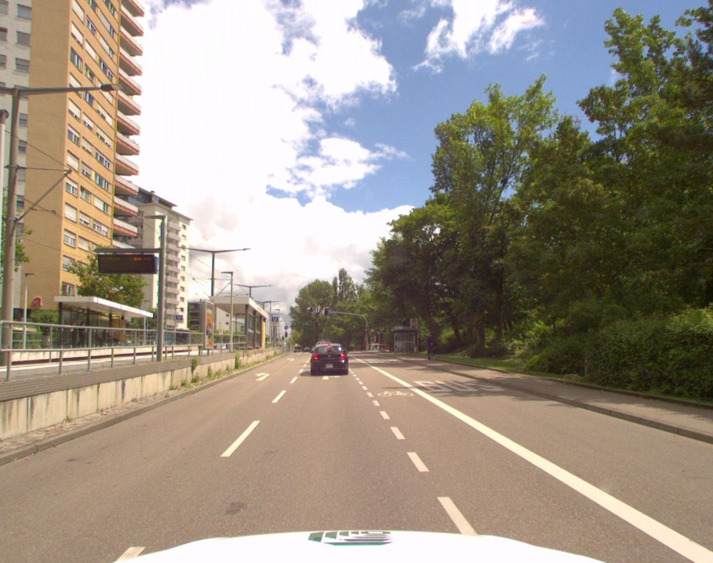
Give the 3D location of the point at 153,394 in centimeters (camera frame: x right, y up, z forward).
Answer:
(-531, -293, 1280)

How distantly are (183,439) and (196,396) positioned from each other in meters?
6.75

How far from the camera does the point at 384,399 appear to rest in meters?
12.7

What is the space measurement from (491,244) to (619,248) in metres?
22.6

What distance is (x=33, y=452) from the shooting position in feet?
22.2

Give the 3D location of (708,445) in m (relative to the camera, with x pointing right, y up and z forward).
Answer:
(4.87, -2.25, 6.93)

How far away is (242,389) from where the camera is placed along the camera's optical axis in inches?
634

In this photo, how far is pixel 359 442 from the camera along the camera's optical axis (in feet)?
24.2

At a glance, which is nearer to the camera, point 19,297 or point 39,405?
point 39,405

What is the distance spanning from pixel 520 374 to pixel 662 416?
11342mm

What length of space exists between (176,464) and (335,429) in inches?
119

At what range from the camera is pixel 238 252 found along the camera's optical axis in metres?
46.6

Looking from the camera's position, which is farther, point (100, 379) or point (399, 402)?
point (399, 402)

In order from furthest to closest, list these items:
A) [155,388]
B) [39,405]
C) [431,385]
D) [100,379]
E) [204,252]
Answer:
[204,252]
[431,385]
[155,388]
[100,379]
[39,405]

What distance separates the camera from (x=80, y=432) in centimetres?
805

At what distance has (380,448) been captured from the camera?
692cm

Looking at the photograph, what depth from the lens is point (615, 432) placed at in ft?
26.3

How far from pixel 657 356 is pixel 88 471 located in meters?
12.3

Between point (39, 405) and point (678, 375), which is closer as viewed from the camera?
point (39, 405)

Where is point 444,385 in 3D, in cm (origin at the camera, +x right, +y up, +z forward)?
(290, -343, 1650)

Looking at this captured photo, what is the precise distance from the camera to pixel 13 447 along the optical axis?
262 inches

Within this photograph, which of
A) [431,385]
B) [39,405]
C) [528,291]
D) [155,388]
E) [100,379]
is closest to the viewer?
[39,405]

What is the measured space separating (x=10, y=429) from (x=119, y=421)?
7.98 ft
